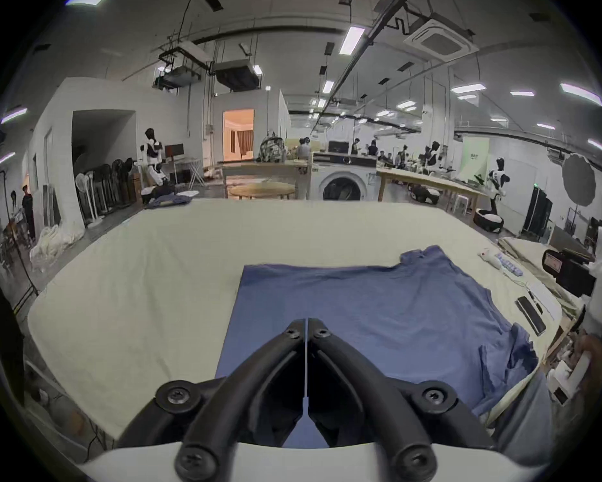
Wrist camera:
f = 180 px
the spot at pixel <455, 213> observed depth: 3.2 metres
the spot at pixel <242, 190> to the spot at pixel <455, 213> straight line: 4.4 metres
the spot at pixel <163, 340> vs the spot at pixel <213, 162> farther: the spot at pixel <213, 162>
greater camera distance (the spot at pixel <184, 175>, the spot at pixel <242, 190>): the spot at pixel <184, 175>
distance to the spot at pixel <273, 90> minus distance to the spot at pixel <458, 212>: 1.5 metres
3D distance between the spot at pixel <163, 340> and the spot at pixel <213, 162>: 6.9 metres
